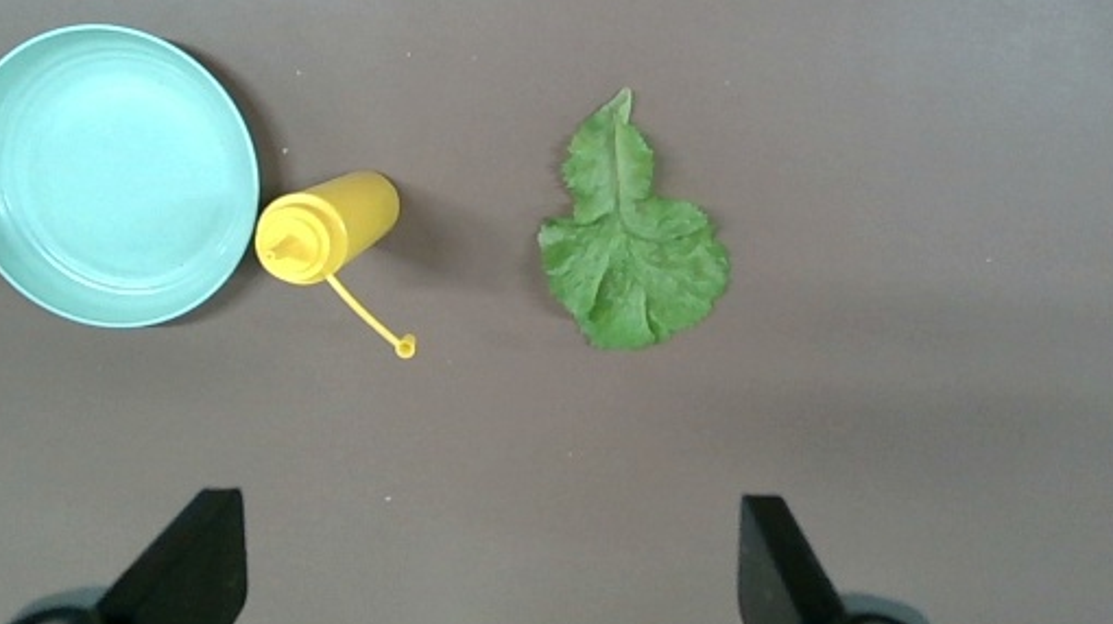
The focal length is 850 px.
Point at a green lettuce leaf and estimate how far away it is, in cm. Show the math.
Position in the image: (633, 262)
Opposite edges: (568, 155), (677, 331)
Span in the image = √((677 − 568)² + (331 − 155)²) = 207 px
Actual span ≈ 14.0 cm
Distance = focal length × actual span / span in the image = 850 × 14.0 / 207 = 57.5 cm
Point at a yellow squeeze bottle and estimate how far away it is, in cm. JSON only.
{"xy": [319, 225], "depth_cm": 42.0}
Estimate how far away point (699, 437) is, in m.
0.589
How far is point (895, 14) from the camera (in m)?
0.542
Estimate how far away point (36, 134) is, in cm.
56.1
